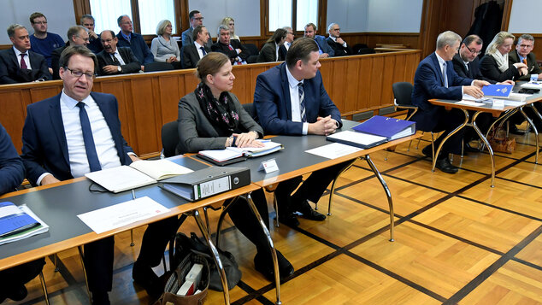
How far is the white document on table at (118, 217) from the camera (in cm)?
155.8
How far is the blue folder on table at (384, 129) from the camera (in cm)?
251.8
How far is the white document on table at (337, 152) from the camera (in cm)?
228.5
